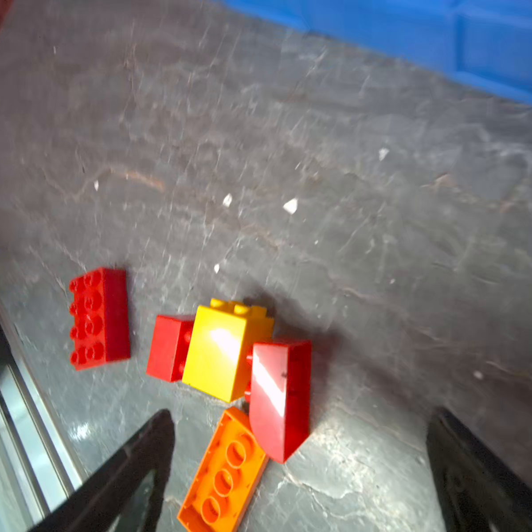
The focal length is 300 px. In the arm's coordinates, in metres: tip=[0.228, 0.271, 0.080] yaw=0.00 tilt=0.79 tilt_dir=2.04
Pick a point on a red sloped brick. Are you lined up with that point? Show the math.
Red sloped brick: pixel (280, 396)
Going straight down, the gripper lands at: (347, 390)
Offset right in the image ~ -0.022 m
Offset up in the image ~ 0.001 m
Image right, in the arm's axes = (cos(yaw), sin(yaw)) = (cos(0.00), sin(0.00)) = (1.000, 0.000)
Image up, in the arm's axes = (-sin(yaw), cos(yaw)) = (0.000, 1.000)
Move = offset right * image right + offset up * image up = -0.022 * (1.000, 0.000) + 0.001 * (0.000, 1.000) = (-0.022, 0.001) m
New position = tip + move = (0.228, 0.271) + (-0.022, 0.001) = (0.206, 0.272) m
Length of the move = sqrt((-0.022)**2 + 0.001**2) = 0.022 m
Lined up (within 0.02 m)? 0.022 >= 0.02, so no
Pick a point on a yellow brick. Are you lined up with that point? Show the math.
Yellow brick: pixel (226, 353)
Going straight down, the gripper lands at: (347, 390)
Offset right in the image ~ -0.052 m
Offset up in the image ~ 0.019 m
Image right, in the arm's axes = (cos(yaw), sin(yaw)) = (cos(0.00), sin(0.00)) = (1.000, 0.000)
Image up, in the arm's axes = (-sin(yaw), cos(yaw)) = (0.000, 1.000)
Move = offset right * image right + offset up * image up = -0.052 * (1.000, 0.000) + 0.019 * (0.000, 1.000) = (-0.052, 0.019) m
New position = tip + move = (0.228, 0.271) + (-0.052, 0.019) = (0.176, 0.290) m
Length of the move = sqrt((-0.052)**2 + 0.019**2) = 0.055 m
Lined up (within 0.02 m)? 0.055 >= 0.02, so no
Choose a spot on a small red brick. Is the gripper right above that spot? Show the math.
Small red brick: pixel (169, 347)
Going straight down, the gripper lands at: (347, 390)
Offset right in the image ~ -0.090 m
Offset up in the image ~ 0.021 m
Image right, in the arm's axes = (cos(yaw), sin(yaw)) = (cos(0.00), sin(0.00)) = (1.000, 0.000)
Image up, in the arm's axes = (-sin(yaw), cos(yaw)) = (0.000, 1.000)
Move = offset right * image right + offset up * image up = -0.090 * (1.000, 0.000) + 0.021 * (0.000, 1.000) = (-0.090, 0.021) m
New position = tip + move = (0.228, 0.271) + (-0.090, 0.021) = (0.138, 0.292) m
Length of the move = sqrt((-0.090)**2 + 0.021**2) = 0.092 m
Lined up (within 0.02 m)? 0.092 >= 0.02, so no
